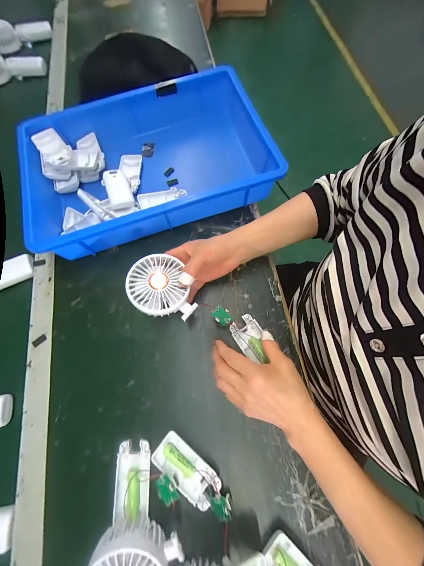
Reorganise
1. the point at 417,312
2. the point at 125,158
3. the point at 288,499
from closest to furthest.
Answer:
the point at 417,312
the point at 288,499
the point at 125,158

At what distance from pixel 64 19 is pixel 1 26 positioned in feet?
0.647

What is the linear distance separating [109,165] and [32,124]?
0.142m

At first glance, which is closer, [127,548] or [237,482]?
[127,548]

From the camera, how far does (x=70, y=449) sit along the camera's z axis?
0.300 meters

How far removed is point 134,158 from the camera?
444 millimetres

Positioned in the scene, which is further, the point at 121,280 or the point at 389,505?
the point at 121,280

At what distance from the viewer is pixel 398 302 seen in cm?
17.7

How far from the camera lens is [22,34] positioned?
0.649 meters

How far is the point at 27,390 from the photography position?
0.323 m

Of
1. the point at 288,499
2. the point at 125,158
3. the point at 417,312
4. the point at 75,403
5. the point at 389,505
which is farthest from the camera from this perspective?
the point at 125,158

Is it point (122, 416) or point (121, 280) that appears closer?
point (122, 416)

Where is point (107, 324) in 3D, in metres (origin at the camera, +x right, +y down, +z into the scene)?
(-0.177, 0.071, 0.351)

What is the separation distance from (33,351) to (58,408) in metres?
0.102

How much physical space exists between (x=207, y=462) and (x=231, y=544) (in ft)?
0.351

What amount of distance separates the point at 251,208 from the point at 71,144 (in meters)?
0.411

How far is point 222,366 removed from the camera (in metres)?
0.278

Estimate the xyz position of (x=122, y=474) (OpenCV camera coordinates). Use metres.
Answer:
(-0.120, 0.257, 0.278)

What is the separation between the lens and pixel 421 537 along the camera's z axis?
0.189 meters

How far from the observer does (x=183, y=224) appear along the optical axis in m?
0.396

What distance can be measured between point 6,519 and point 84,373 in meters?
0.199

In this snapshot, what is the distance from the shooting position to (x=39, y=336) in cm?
34.9

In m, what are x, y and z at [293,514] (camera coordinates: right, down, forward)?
(0.107, 0.304, 0.272)
